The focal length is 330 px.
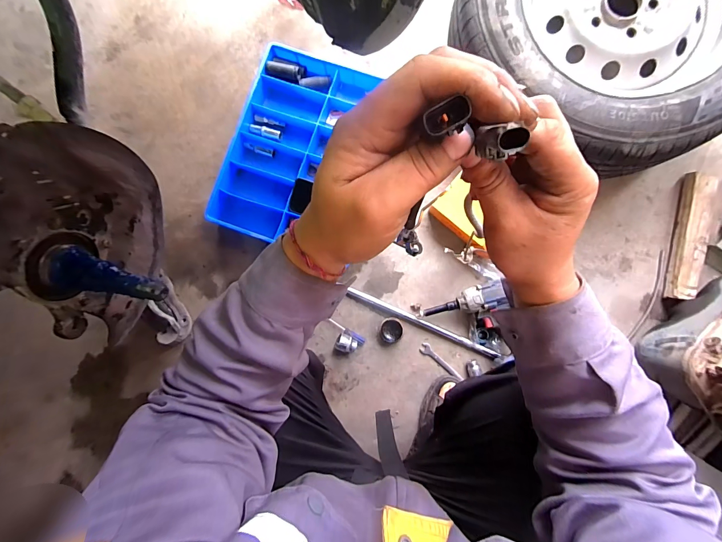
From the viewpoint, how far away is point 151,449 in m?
0.235

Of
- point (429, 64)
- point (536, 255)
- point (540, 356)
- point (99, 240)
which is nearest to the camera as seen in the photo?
point (429, 64)

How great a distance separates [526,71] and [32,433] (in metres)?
1.401

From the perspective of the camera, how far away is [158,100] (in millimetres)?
816

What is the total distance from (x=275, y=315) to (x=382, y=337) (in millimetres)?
552

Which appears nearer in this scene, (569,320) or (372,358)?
(569,320)

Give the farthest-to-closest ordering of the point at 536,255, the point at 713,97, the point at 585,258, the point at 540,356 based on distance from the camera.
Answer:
the point at 585,258 > the point at 713,97 > the point at 540,356 > the point at 536,255

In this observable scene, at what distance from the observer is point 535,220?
21.3cm

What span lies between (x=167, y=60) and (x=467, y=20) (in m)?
0.728

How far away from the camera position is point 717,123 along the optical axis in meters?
0.588

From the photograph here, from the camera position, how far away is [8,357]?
89.9 centimetres

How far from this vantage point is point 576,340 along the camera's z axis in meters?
0.255

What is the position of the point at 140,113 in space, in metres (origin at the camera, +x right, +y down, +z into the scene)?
(-0.557, -0.398, 0.824)

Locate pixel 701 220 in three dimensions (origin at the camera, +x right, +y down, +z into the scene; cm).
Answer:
(75.6, -11.2, 72.5)

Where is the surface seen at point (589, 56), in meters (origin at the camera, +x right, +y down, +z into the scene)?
(0.445, -0.416, 0.634)

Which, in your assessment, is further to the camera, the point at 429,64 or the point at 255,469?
the point at 255,469

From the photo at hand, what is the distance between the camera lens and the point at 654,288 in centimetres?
76.0

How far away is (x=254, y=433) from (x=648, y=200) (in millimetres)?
956

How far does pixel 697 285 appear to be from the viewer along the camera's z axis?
0.727 meters

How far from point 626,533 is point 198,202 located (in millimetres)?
909

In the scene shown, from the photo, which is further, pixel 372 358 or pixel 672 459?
pixel 372 358

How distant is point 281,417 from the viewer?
33.3 cm

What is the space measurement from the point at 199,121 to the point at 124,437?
2.562 feet
